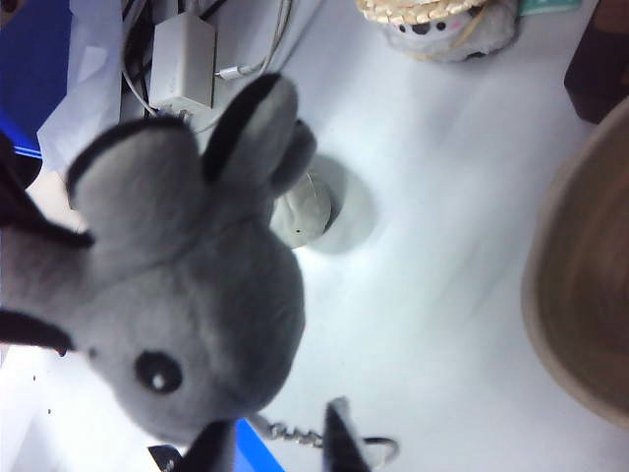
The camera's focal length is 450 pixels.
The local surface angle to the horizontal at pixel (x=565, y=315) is 78°.
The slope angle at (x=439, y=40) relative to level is 78°.
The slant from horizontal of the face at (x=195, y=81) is 87°.
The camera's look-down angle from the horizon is 53°.
